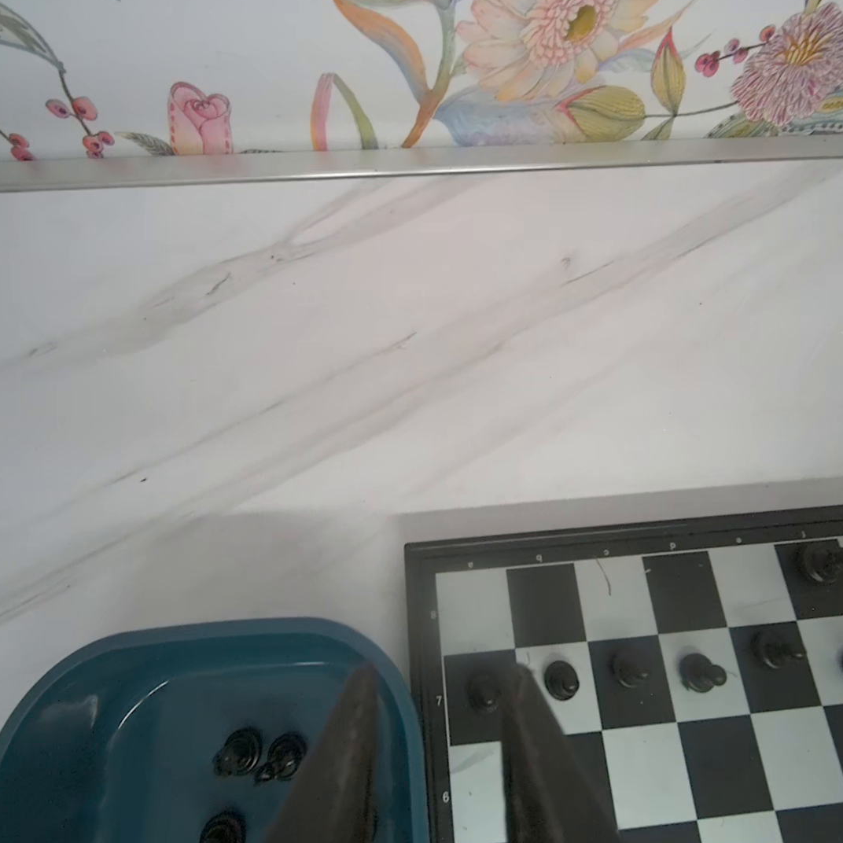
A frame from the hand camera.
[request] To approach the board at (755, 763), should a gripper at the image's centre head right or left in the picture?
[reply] right
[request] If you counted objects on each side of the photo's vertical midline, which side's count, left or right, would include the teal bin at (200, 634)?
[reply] left
